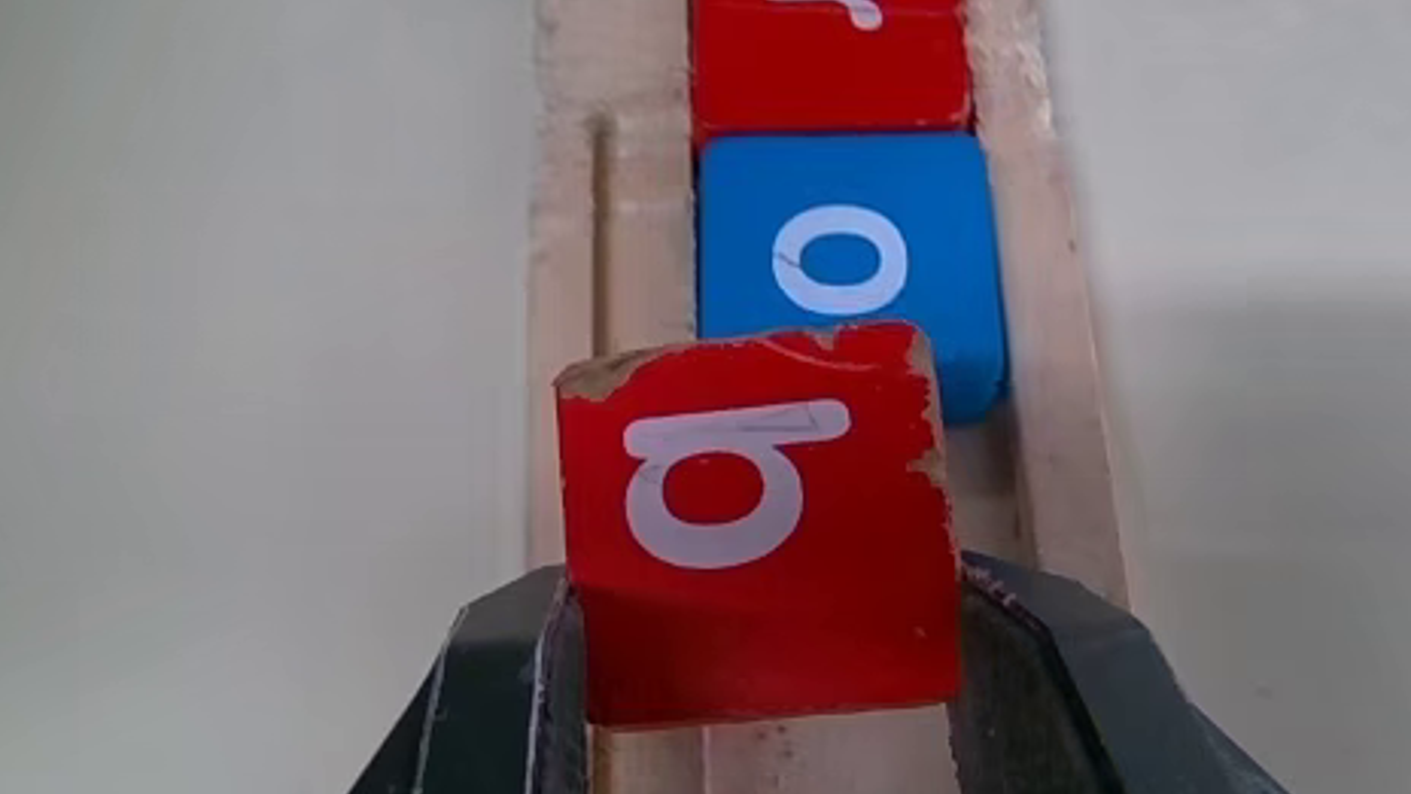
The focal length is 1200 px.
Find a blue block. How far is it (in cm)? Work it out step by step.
Position in the image: (822, 229)
Edges: (700, 278), (998, 278)
Size in pixels = 998 - 700 = 298 px
True size: about 3.1 cm
Depth = focal length * true size / size in pixels = 1200 * 3.1 / 298 = 12.5 cm
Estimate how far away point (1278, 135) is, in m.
0.14
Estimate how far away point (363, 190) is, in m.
0.15
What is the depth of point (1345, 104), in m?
0.14
